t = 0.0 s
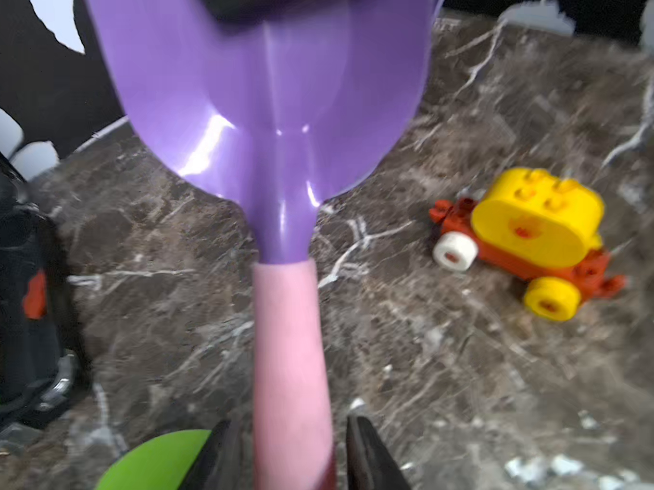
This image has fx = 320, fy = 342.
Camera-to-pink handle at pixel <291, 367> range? 76 mm
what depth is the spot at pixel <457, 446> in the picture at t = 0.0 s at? 197 mm
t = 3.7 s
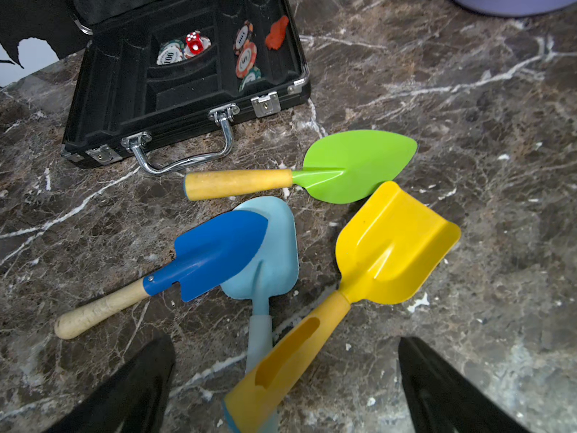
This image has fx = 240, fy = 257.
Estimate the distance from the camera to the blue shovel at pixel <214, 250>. 217 mm
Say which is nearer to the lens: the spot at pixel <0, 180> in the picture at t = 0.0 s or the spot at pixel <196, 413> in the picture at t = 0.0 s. the spot at pixel <196, 413> in the picture at t = 0.0 s
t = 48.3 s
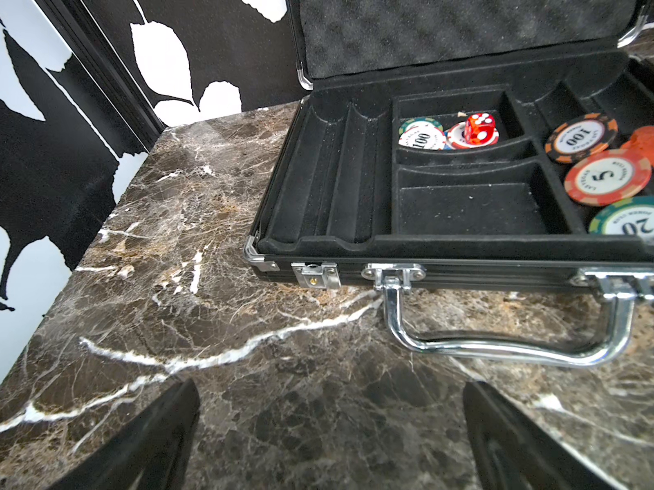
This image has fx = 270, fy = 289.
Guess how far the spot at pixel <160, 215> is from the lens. 279 mm
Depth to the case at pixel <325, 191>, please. 230 mm
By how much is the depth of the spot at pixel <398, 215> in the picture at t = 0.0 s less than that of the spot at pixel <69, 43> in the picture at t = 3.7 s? 125 mm
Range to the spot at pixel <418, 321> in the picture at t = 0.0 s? 241 mm
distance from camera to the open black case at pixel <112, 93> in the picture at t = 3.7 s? 317 mm
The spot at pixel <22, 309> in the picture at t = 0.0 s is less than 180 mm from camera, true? no
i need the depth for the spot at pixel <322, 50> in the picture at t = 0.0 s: 85 mm
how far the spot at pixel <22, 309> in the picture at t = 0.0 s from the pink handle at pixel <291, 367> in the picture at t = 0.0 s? 311 mm
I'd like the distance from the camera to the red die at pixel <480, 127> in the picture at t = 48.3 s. 216 mm
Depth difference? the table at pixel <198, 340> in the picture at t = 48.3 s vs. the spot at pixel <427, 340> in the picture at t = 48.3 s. 35 mm
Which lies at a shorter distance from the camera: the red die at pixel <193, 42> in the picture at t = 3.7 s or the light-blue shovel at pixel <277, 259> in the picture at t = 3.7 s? the light-blue shovel
